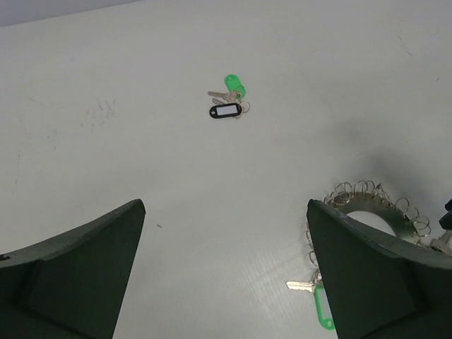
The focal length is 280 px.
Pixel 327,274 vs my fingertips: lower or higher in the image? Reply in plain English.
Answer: Pixel 327,274 is lower in the image.
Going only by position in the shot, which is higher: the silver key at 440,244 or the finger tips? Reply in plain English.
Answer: In the shot, the finger tips appear higher than the silver key at 440,244.
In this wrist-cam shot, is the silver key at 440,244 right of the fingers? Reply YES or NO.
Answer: YES
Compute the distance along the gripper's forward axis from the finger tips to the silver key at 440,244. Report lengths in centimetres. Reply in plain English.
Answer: The silver key at 440,244: 7cm.
